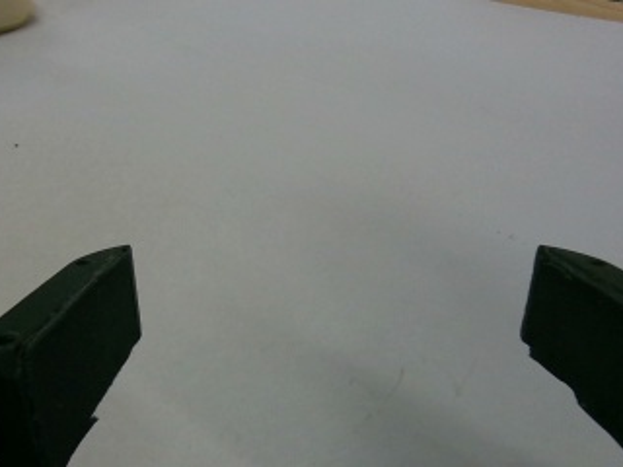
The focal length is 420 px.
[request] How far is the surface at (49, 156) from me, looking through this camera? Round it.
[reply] 22 cm
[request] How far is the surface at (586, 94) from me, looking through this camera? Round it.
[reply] 25 cm
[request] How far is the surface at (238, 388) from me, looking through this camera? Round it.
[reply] 14 cm
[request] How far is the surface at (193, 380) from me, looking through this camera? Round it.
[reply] 14 cm
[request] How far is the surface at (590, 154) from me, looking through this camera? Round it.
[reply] 21 cm
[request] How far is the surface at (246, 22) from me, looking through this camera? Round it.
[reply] 32 cm
